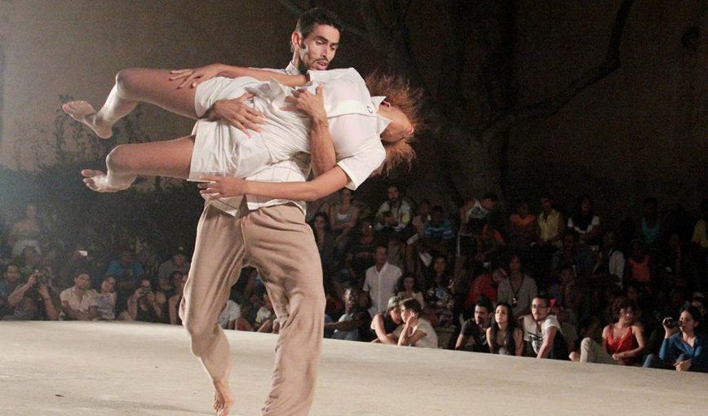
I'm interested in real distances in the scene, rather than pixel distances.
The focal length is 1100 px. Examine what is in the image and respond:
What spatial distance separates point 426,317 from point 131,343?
194 cm

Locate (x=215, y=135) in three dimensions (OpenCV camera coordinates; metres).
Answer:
(-0.36, -0.19, 2.89)

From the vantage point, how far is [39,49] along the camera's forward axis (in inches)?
374

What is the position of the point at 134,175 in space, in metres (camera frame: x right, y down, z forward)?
(-0.62, -0.09, 3.10)

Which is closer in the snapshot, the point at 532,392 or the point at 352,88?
the point at 352,88

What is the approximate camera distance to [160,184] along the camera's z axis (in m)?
9.78

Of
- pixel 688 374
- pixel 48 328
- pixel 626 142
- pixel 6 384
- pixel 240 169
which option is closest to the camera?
pixel 240 169

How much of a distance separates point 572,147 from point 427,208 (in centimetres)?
188

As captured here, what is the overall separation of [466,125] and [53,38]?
145 inches

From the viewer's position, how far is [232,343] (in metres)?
5.79

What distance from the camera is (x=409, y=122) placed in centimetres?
312

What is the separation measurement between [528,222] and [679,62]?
6.80ft

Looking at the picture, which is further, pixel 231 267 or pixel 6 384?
pixel 6 384

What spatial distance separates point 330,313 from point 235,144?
4663 millimetres

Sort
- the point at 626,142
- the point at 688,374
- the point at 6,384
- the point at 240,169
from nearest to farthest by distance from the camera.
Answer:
the point at 240,169
the point at 6,384
the point at 688,374
the point at 626,142

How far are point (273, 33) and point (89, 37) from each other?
165cm

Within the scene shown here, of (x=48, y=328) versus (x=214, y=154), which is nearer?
(x=214, y=154)

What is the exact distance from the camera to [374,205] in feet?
30.4

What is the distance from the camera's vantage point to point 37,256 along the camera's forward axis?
8422 mm

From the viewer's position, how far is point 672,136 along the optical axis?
8.54 meters

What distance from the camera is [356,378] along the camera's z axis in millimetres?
4434

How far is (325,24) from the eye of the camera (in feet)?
9.67

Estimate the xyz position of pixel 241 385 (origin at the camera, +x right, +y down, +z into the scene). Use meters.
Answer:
(-0.41, 0.65, 4.04)
